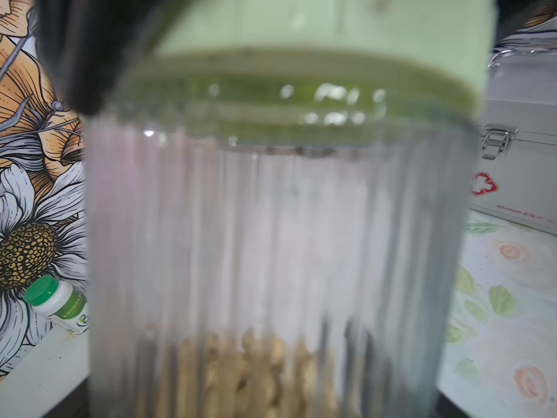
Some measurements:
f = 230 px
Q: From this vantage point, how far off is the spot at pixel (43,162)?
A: 34.9 centimeters
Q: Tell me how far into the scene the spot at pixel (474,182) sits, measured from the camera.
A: 37.2 centimeters
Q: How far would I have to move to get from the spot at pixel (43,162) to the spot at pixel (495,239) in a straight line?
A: 69.9 centimeters
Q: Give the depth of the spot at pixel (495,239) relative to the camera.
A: 36.1 centimeters
